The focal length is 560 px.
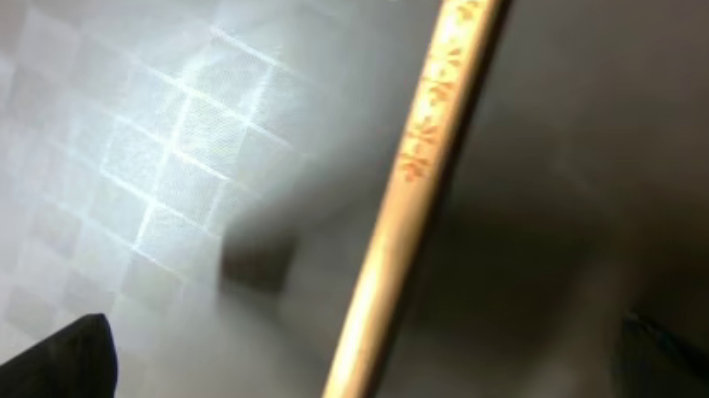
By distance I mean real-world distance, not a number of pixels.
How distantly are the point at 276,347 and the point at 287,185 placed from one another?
3.5 centimetres

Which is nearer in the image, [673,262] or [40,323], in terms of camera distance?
[673,262]

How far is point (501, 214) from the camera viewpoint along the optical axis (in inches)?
3.81

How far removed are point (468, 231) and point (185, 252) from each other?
57mm

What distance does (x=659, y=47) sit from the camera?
0.082 m

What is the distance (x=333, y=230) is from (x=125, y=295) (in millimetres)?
51

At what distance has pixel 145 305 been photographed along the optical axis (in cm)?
12.3

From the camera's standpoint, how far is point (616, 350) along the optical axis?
94 mm

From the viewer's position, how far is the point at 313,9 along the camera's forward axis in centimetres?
9.4

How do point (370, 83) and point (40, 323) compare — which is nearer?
point (370, 83)

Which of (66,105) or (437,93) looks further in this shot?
(66,105)

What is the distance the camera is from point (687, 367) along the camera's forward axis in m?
0.074

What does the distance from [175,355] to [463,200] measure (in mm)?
72

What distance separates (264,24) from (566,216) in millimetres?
62

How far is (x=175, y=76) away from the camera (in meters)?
0.104

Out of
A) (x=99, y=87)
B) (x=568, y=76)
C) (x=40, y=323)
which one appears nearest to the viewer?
(x=568, y=76)

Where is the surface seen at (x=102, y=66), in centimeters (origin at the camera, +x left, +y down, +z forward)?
(4.8, -2.6, 10.7)

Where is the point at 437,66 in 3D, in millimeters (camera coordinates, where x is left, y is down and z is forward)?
(-14, -22, 90)

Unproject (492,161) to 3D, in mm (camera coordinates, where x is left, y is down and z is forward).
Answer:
(-24, -7, 94)

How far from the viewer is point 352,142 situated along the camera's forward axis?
99 millimetres

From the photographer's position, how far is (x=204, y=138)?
106mm

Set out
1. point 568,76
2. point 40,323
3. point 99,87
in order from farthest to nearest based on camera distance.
point 40,323
point 99,87
point 568,76
